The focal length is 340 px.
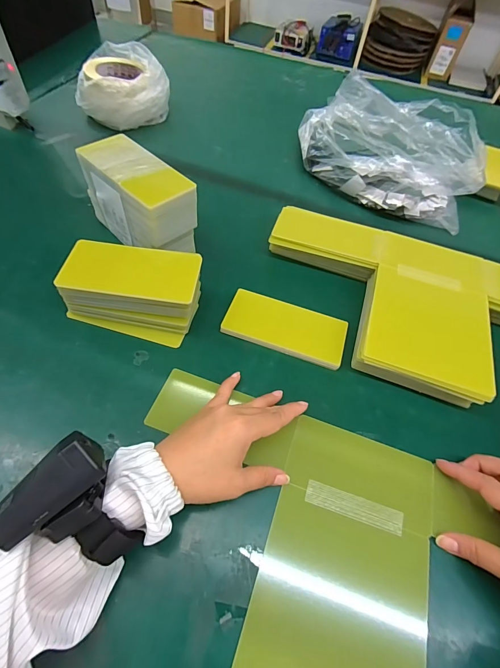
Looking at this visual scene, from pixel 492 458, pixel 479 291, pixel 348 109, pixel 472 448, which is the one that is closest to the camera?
pixel 492 458

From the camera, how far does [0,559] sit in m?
0.20

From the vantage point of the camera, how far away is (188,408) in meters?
0.34

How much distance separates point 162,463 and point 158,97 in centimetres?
64.9

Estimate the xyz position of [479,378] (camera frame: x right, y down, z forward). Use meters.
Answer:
(0.240, 0.047, 0.354)

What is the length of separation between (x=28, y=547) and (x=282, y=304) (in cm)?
32.0

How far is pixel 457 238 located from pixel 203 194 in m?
0.41

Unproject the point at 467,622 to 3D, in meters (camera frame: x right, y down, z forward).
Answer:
(0.171, 0.226, 0.266)

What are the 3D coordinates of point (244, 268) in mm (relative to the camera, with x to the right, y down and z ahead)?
(-8, -90, 467)

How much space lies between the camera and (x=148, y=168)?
15.39 inches

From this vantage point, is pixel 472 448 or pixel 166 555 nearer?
pixel 166 555

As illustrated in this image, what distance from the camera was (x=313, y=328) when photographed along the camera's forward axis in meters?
0.40

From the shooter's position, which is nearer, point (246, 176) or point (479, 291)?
point (479, 291)

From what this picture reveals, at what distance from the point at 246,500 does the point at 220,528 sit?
0.03m

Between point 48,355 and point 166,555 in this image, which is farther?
point 48,355

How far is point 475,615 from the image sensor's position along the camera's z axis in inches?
10.62

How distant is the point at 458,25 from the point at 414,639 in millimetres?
2723

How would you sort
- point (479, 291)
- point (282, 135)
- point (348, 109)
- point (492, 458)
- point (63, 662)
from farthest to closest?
point (282, 135) → point (348, 109) → point (479, 291) → point (492, 458) → point (63, 662)

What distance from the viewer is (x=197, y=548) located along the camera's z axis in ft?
0.91

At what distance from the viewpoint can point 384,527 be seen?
0.30m

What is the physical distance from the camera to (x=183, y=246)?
1.487 ft

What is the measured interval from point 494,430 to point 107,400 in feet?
1.34

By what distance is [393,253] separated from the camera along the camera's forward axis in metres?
0.44
